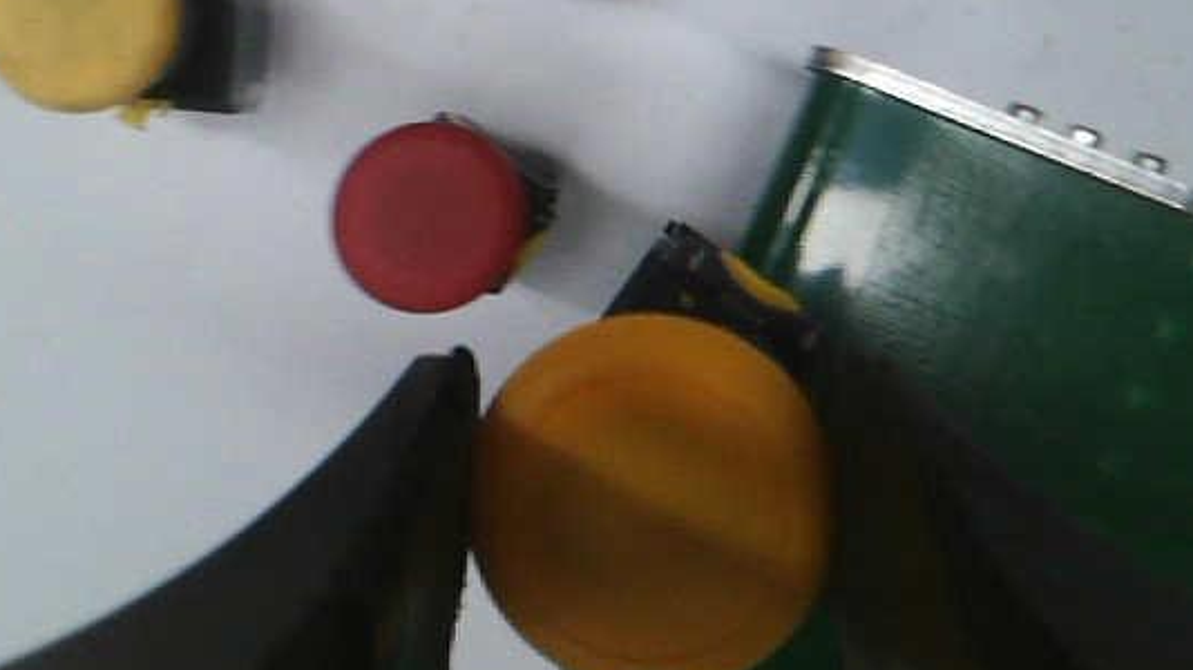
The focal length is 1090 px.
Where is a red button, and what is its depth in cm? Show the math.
Position in the image: (430, 213)
Edges: (333, 216), (526, 216)
Span in the image = 526 - 333 = 193 px
Actual span ~ 3.8 cm
Distance = focal length * actual span / span in the image = 1090 * 3.8 / 193 = 21.5 cm
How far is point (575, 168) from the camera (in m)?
0.293
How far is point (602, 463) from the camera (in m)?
0.114
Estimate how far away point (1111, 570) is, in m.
0.080
